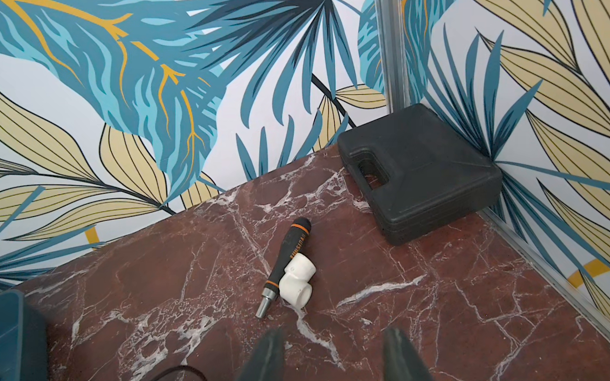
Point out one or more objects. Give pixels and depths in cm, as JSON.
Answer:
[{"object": "white elbow fitting", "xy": [298, 281], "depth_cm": 44.1}, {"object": "black case", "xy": [422, 170], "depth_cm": 46.5}, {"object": "screwdriver", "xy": [289, 254], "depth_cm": 48.2}]

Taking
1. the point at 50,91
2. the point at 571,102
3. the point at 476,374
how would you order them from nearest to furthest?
the point at 571,102
the point at 476,374
the point at 50,91

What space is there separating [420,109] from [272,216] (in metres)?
0.339

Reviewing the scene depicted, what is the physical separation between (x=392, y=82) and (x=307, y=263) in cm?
40.5

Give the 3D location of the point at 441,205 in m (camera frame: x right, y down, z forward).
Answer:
(0.196, 0.019, 0.426)

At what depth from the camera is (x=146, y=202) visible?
659 mm

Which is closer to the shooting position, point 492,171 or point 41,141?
point 492,171

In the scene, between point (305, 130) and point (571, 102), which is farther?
point (305, 130)

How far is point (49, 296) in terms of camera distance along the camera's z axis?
60.5cm

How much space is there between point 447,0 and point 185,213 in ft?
1.933

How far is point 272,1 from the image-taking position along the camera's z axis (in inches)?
20.42

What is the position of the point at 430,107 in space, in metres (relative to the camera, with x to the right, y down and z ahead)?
(0.248, -0.152, 0.577)

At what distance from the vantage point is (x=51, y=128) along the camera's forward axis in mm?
538

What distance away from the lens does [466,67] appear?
42.8cm

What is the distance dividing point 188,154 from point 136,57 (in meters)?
0.181

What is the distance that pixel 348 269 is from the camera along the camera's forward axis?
466mm

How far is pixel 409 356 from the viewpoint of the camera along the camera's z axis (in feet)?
0.265

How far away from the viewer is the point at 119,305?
0.546 metres
